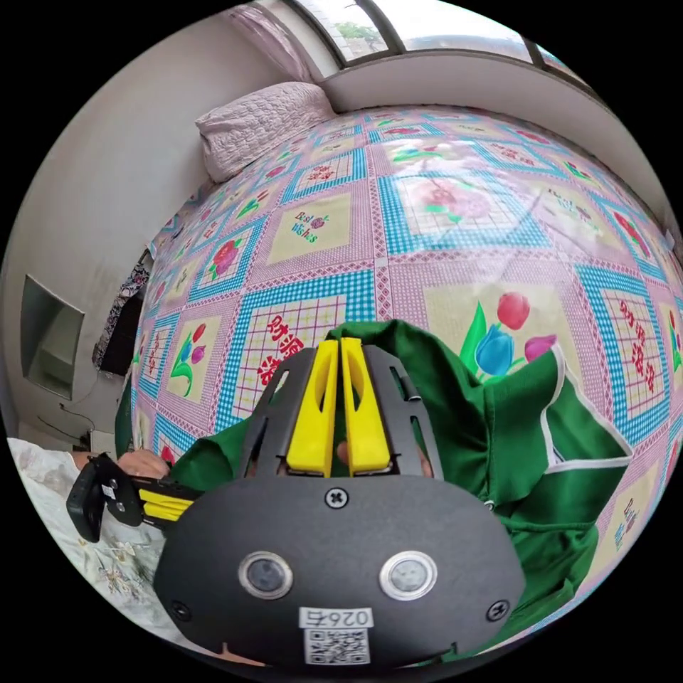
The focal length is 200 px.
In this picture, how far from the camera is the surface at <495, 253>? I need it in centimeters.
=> 21.1 cm
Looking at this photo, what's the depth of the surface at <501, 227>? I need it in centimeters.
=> 21.8 cm
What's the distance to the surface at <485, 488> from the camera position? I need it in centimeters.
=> 13.0 cm
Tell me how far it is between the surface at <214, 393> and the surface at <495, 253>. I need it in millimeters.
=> 508 mm
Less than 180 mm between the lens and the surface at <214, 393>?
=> nope
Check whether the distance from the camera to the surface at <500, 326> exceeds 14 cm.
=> yep
